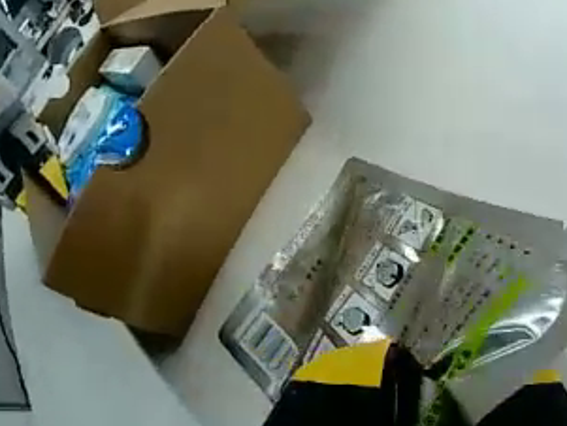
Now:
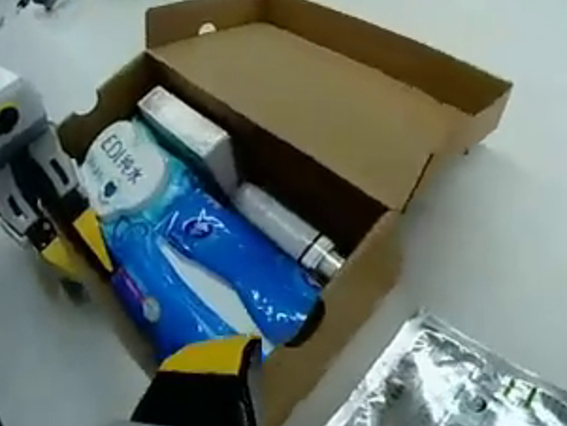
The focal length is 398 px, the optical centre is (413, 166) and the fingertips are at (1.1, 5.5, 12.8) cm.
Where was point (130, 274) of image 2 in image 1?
[73, 191]
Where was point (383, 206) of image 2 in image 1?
[209, 10]
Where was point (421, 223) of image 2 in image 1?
[343, 67]
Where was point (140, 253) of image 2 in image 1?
[83, 173]
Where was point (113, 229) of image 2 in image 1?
[73, 168]
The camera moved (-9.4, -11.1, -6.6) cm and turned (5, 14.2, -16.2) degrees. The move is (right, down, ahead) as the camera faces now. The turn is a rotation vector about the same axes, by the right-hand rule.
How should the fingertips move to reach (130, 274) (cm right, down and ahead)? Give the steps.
Same point in image 1: (73, 191)
Lens distortion: too large to triangulate
Depth: about 20.6 cm
Right of the camera: about -18.6 cm
Down from the camera: about 7.1 cm
Offset = (right, down, depth) - fingertips = (-18.6, 7.1, 20.6) - (1.1, 5.5, 12.8) = (-19.7, 1.6, 7.8) cm
Would closing now pinch that exact spot? no
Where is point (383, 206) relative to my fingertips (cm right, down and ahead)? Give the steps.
Same point in image 1: (209, 10)
Lens distortion: too large to triangulate
Depth: about 21.1 cm
Right of the camera = (x - centre x) * depth / focal length = (383 - 413) * 21.1 / 398 = -1.6 cm
Down from the camera = (y - centre y) * depth / focal length = (206 - 166) * 21.1 / 398 = 2.1 cm
Offset = (right, down, depth) - fingertips = (-1.6, 2.1, 21.1) - (1.1, 5.5, 12.8) = (-2.7, -3.4, 8.3) cm
Would closing now pinch that exact spot? no
